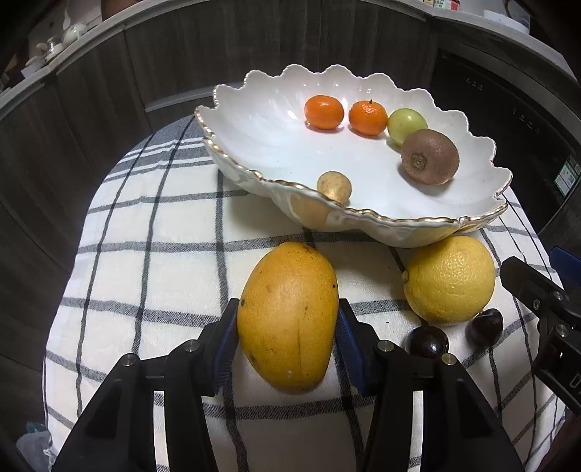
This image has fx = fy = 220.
The distance from the camera to the yellow mango at pixel [289, 316] is 8.8 cm.
From the lens, the checked cloth at pixel [156, 275] is about 13.6 cm away.
The distance between the lens and the small tan fruit at pixel [334, 185] is 14.7 cm.
Between the yellow citrus at pixel [450, 278] and the kiwi at pixel [430, 156], the one that comes first in depth is the yellow citrus.
The z-distance from the camera to the spot at [448, 348] is 9.0 cm.
The camera depth at the green fruit at pixel [406, 125] is 17.9 cm.
Of the spot at [171, 267] and the white scalloped bowl at pixel [275, 159], the one sitting further away is the white scalloped bowl at pixel [275, 159].
